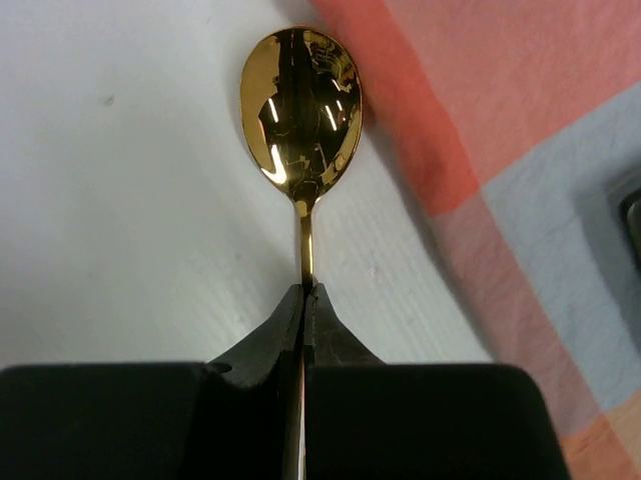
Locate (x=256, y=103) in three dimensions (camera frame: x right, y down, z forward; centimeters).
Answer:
(-2.1, -4.5, 12.8)

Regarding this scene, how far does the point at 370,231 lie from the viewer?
5.73 inches

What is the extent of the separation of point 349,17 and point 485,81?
0.162 ft

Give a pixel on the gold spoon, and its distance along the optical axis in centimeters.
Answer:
[300,105], 12.7 centimeters

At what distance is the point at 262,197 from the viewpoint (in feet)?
0.470

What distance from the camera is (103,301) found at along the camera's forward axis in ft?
0.499

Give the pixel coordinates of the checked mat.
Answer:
[521, 130]

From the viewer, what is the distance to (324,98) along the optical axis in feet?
0.416

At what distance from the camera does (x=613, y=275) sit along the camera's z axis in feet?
0.468

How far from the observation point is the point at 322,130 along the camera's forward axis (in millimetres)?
129

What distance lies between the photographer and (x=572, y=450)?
0.160 meters

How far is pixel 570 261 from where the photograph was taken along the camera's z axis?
0.469 feet

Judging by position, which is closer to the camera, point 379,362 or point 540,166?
point 379,362

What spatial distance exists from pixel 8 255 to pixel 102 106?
0.068m

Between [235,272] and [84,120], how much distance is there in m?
0.076

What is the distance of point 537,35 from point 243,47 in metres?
0.096

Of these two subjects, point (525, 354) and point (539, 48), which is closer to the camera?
point (539, 48)

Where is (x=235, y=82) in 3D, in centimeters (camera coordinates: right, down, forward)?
(-3.0, -5.5, 13.5)
